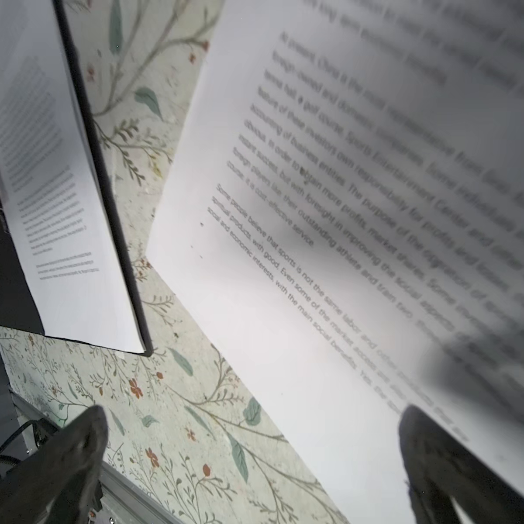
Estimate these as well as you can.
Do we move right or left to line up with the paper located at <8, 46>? left
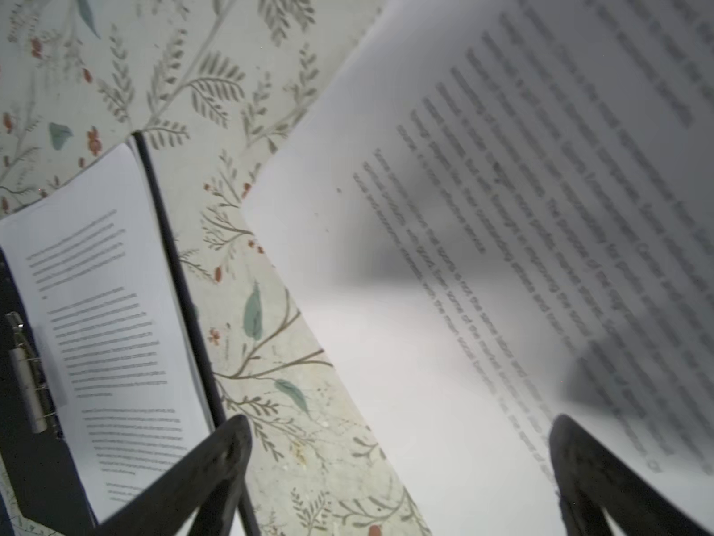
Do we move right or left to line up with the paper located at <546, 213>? right
